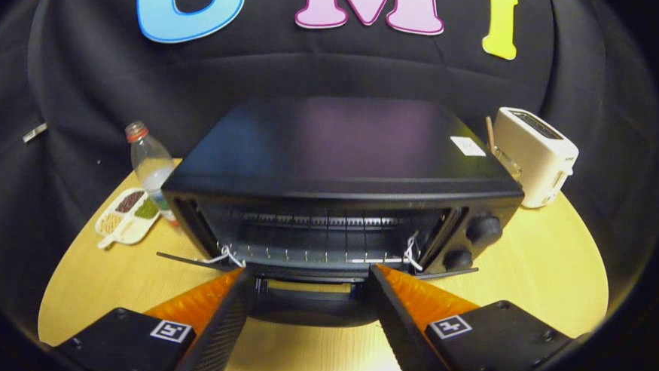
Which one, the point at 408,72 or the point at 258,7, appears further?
the point at 408,72

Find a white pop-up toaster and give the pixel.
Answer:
(534, 155)

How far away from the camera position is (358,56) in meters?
0.457

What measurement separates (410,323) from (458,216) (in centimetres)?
14.7

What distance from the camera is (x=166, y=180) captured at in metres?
0.172

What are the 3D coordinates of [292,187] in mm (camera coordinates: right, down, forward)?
(-26, 2, 171)

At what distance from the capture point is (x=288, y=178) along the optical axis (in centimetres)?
17.8

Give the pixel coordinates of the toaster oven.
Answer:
(344, 189)

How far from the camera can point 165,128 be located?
0.505 meters

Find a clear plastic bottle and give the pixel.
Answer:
(149, 163)

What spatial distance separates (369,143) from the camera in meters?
0.218

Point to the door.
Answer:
[314,298]

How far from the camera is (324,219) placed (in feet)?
1.091

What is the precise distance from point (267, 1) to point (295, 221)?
0.499 metres

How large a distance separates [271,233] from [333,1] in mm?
524

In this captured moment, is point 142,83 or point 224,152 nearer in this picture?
point 224,152

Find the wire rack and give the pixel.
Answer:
(314, 242)

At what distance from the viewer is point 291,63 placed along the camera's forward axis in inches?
17.89

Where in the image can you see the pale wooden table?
[525,280]

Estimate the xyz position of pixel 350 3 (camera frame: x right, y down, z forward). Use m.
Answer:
(0.054, -0.435, 0.368)

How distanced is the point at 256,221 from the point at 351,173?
0.199 m

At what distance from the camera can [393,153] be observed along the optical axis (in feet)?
0.678

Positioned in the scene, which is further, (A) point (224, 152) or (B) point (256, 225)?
(B) point (256, 225)
